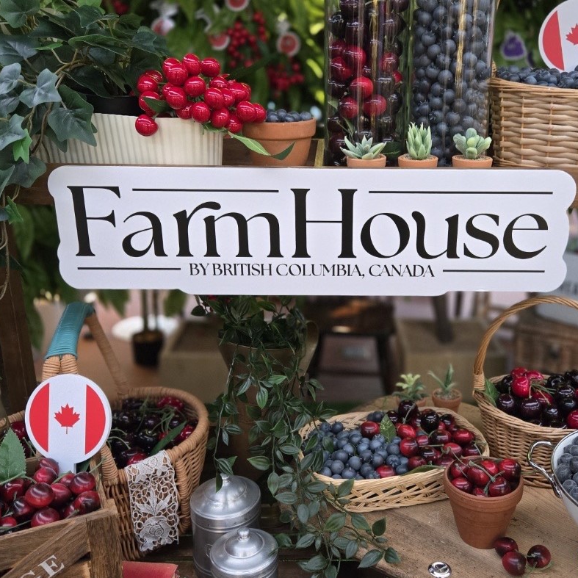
Say the depth of the white ceramic planter. Give it in meters. A rough figure will do. Return JSON. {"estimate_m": 1.2}
Say the depth of the surface at x=294, y=139. Give it in meters. A rough figure will do. Return JSON. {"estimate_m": 1.2}
Say the depth of the surface at x=150, y=468. Give it in meters. A rough figure will do. Return JSON. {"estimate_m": 1.3}
Say the depth of the surface at x=498, y=482. Give it in meters. A rough figure will do. Return JSON. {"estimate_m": 1.3}
Say the depth of the surface at x=56, y=193. Give it in meters. A rough figure will do. Return JSON. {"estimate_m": 1.2}
